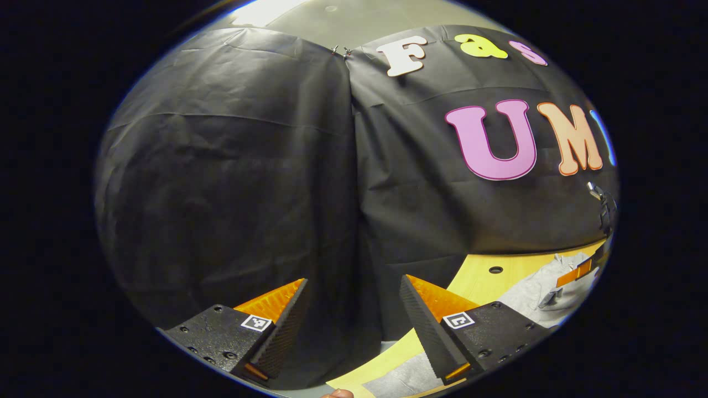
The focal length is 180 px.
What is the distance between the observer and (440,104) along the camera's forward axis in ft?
1.676

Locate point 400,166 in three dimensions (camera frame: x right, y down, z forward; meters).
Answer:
(0.179, -0.155, 0.643)

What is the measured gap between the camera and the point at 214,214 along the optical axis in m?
0.254

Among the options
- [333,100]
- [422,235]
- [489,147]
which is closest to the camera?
[489,147]

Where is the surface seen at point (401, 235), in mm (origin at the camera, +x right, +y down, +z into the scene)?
(192, 150, 676)

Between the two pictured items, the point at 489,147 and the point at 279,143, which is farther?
the point at 489,147

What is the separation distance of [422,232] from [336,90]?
72.5 centimetres

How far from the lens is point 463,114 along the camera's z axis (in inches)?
18.43

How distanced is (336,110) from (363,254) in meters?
0.645

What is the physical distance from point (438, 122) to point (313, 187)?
0.515 m

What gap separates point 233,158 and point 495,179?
2.437 feet

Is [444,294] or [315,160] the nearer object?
[444,294]

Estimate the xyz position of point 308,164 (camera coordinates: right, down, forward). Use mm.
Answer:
(-117, -110, 437)

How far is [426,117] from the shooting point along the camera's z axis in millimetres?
557

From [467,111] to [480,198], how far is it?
0.361 m

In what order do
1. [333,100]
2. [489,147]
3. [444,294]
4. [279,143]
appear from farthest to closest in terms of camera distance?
[333,100]
[489,147]
[279,143]
[444,294]

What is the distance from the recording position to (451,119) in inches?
19.78

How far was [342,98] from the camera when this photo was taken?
0.595m

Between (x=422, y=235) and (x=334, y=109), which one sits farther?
(x=422, y=235)

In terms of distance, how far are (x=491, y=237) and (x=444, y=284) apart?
0.992ft

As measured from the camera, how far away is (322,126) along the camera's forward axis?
48.6cm

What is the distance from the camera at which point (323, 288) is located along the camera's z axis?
0.448 meters

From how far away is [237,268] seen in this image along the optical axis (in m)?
0.275
